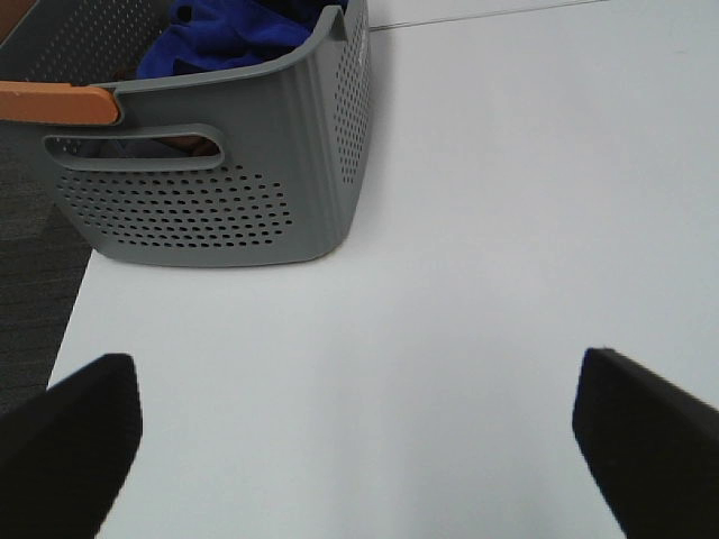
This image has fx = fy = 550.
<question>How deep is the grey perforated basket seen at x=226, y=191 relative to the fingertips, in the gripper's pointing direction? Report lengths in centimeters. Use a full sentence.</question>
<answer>Along where the gripper points, the separation between its tips and the grey perforated basket seen at x=226, y=191 is 27.5 cm.</answer>
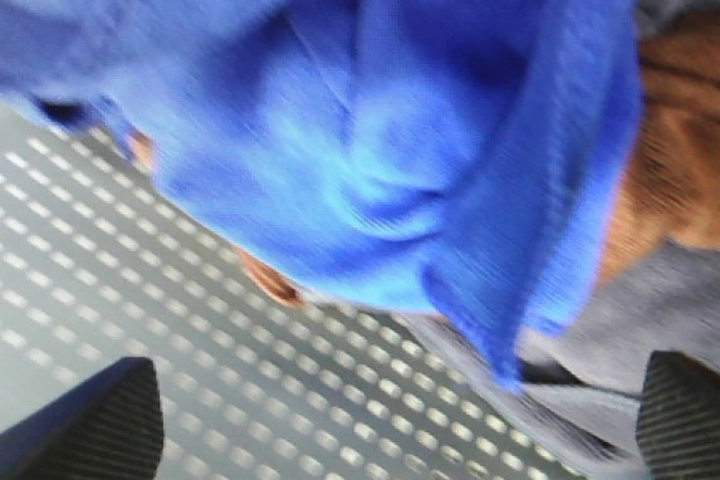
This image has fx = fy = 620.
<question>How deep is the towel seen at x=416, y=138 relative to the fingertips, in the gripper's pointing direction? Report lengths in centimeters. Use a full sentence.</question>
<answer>Along where the gripper points, the separation between its tips and the towel seen at x=416, y=138 is 6.8 cm.</answer>
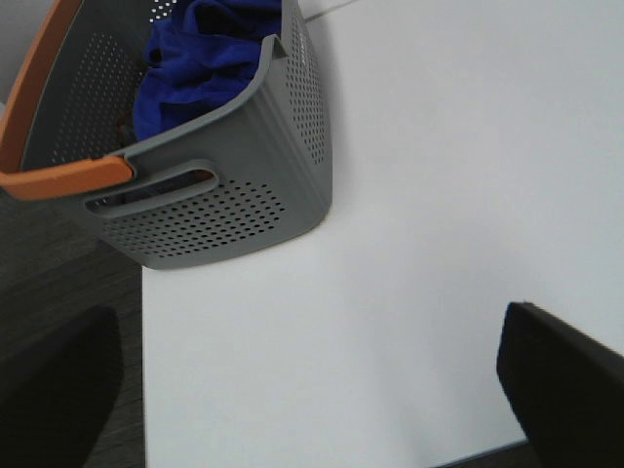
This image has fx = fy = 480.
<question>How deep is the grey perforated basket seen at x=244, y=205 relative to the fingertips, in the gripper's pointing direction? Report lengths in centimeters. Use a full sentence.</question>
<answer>Along where the gripper points, the separation between its tips and the grey perforated basket seen at x=244, y=205 is 30.4 cm.</answer>
